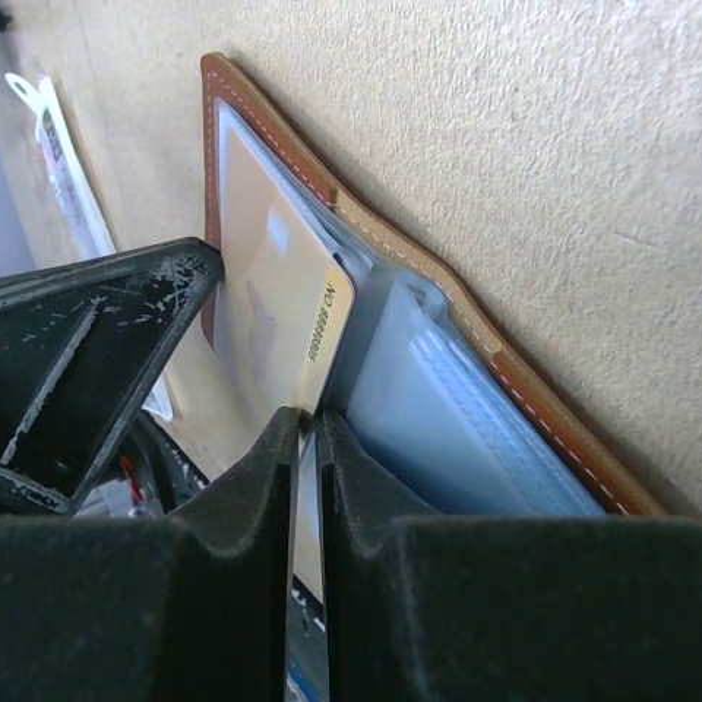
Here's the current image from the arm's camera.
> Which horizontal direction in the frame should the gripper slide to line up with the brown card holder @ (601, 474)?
Right.
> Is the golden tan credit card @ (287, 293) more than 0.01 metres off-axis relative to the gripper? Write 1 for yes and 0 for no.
1
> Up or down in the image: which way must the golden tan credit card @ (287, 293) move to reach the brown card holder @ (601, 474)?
Down.
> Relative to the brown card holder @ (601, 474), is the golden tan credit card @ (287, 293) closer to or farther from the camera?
Farther.
